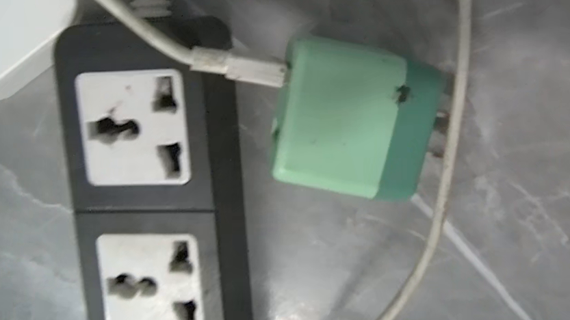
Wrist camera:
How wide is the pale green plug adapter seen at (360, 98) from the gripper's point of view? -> ~1.8 inches
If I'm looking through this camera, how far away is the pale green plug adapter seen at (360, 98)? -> ~5.3 inches
